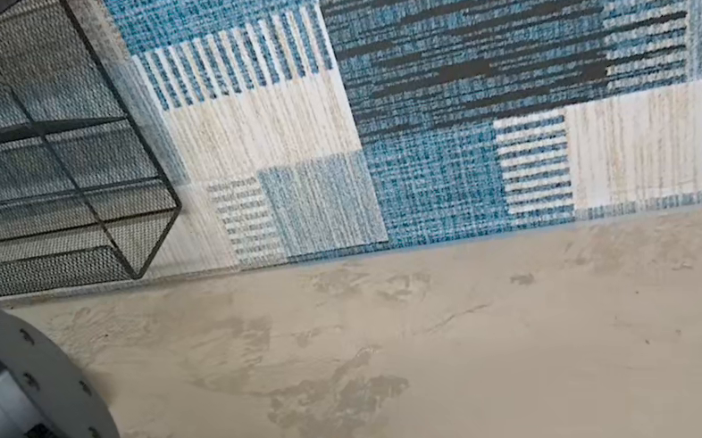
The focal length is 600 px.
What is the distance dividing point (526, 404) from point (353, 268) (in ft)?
0.878

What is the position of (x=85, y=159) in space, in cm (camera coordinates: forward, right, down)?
(73.5, -30.7, -6.2)

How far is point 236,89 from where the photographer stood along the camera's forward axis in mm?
656

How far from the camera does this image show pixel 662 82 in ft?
1.817

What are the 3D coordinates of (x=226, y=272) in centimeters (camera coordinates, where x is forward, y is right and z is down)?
(76.1, -15.2, 6.5)

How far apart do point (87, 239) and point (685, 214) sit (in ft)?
2.280

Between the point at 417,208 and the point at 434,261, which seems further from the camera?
the point at 417,208

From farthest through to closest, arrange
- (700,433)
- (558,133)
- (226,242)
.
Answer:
(226,242) → (558,133) → (700,433)

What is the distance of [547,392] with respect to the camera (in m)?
0.447

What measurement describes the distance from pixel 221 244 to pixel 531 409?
44.9cm

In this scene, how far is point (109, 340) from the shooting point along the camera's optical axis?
0.706 metres

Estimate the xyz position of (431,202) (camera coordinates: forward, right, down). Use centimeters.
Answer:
(67.0, 9.2, -1.5)

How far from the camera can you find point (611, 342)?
466 mm

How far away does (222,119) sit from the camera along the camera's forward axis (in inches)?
26.69

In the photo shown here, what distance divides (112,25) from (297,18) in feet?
0.644

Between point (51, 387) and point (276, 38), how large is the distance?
18.88 inches

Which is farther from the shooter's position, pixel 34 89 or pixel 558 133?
pixel 34 89

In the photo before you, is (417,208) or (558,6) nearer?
(558,6)

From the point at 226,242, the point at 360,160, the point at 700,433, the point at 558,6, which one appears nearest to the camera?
the point at 700,433

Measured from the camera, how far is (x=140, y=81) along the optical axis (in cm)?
67.5

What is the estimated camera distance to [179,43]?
0.642m

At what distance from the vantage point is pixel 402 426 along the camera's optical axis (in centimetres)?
46.6

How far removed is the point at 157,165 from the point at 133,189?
0.067m
